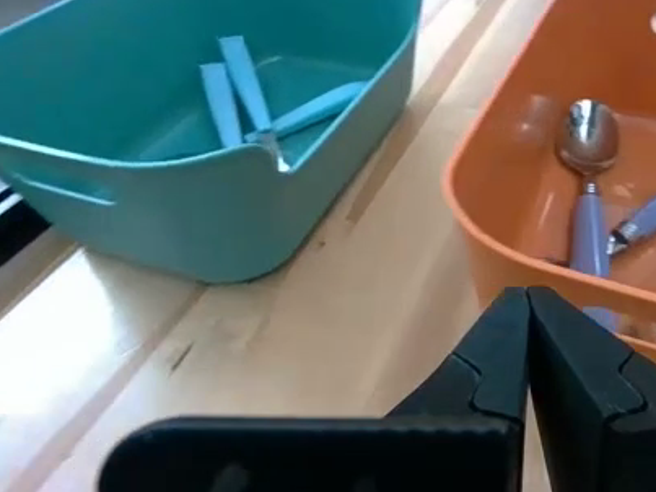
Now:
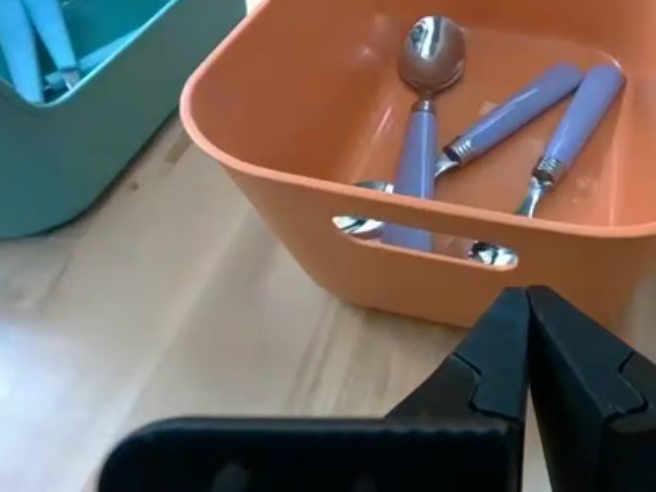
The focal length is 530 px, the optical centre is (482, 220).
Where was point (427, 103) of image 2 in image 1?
[592, 186]
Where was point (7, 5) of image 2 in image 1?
[215, 72]
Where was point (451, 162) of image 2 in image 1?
[620, 244]
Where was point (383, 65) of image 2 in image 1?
[542, 145]
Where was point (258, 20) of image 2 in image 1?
[487, 112]
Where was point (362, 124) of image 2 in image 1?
[529, 201]
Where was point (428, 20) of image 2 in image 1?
[584, 105]
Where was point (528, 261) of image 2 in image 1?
out of view
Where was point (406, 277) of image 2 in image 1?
hidden
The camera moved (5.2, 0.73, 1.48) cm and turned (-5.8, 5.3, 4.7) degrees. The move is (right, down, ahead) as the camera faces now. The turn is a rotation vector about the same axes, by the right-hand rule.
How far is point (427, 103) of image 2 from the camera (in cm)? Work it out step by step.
Same point in image 1: (592, 186)
Lens distortion: small
With the camera's turn undone = (592, 186) rotated by (5.8, -5.3, -4.7) degrees = (537, 126)
Parallax in x = 537 - 427 = 110 px
Pixels from centre = 537 - 482 = 55 px
Depth = (focal length * move right - pixels from centre * move ahead) / parallax = (530 * 5.2 - 55 * 1.48) / 110 = (2756 - 81.4) / 110 = 2674.6 / 110 = 24.3 cm
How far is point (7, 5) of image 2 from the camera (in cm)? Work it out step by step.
Same point in image 1: (215, 72)
Lens distortion: small
With the camera's turn undone = (215, 72) rotated by (5.8, -5.3, -4.7) degrees = (125, 29)
Parallax in x = 125 - 7 = 118 px
Pixels from centre = 125 - 482 = -357 px
Depth = (focal length * move right - pixels from centre * move ahead) / parallax = (530 * 5.2 - (-357) * 1.48) / 118 = (2756 - (-528.36)) / 118 = 3284.36 / 118 = 27.8 cm
